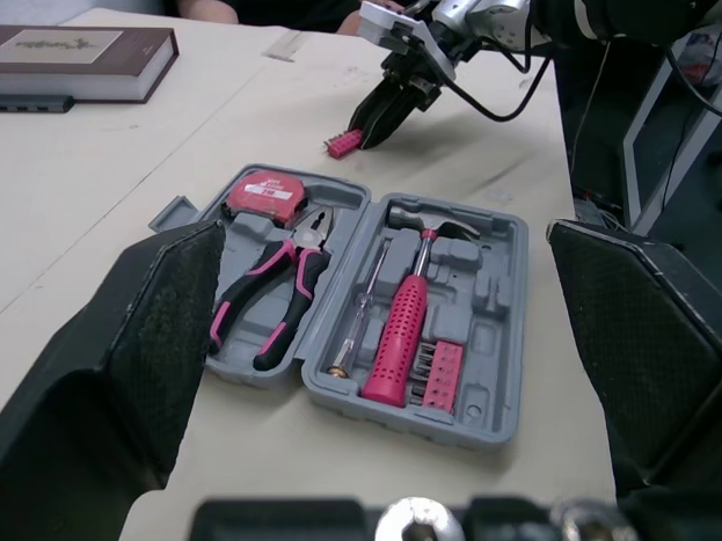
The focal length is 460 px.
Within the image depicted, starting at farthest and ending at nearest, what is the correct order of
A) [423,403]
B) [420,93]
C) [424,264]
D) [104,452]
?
1. [420,93]
2. [424,264]
3. [423,403]
4. [104,452]

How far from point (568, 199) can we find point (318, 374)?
300mm

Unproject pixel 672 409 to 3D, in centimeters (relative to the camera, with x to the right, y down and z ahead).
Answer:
(4.4, 2.0, 6.3)

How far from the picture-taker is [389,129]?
47.7 centimetres

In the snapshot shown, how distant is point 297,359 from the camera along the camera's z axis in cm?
26.7

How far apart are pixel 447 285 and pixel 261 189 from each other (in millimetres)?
176

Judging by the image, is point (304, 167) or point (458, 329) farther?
point (304, 167)

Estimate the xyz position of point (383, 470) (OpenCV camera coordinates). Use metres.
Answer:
(0.011, 0.104, 0.234)

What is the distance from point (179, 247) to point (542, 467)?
8.90 inches

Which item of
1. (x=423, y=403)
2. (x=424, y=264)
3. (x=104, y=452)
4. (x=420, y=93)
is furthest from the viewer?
(x=420, y=93)

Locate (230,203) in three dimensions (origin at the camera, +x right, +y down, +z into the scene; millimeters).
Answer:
(-108, -55, 375)

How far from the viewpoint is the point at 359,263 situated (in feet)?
1.08

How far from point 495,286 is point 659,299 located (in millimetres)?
265

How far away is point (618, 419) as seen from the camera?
0.07 metres

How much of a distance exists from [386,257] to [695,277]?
274 mm

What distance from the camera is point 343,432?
0.823 ft

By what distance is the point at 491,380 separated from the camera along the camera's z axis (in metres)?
0.27

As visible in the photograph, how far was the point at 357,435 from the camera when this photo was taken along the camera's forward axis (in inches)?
9.82

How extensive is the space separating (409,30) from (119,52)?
390 millimetres

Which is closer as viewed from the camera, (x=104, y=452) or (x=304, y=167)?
(x=104, y=452)

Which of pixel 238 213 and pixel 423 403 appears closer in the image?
pixel 423 403

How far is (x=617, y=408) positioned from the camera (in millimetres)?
74

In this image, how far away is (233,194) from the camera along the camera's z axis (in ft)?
1.25
